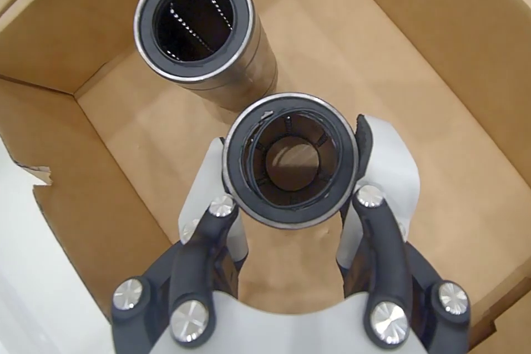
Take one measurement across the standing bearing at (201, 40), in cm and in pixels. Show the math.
Physical size ≈ 4.7 cm
Edge pixels: (152, 69), (255, 10)
Size in pixels = √((255 − 152)² + (69 − 10)²) = 119 px
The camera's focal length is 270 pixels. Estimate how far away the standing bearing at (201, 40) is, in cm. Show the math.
Distance from the camera = focal length × physical size ÷ size in pixels = 270 × 4.7 ÷ 119 = 10.7 cm
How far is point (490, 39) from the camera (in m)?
0.125
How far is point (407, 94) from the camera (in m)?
0.168
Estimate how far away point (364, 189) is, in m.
0.089
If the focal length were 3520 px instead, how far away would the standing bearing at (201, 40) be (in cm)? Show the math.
Distance from the camera = focal length × physical size ÷ size in pixels = 3520 × 4.7 ÷ 119 = 139.0 cm
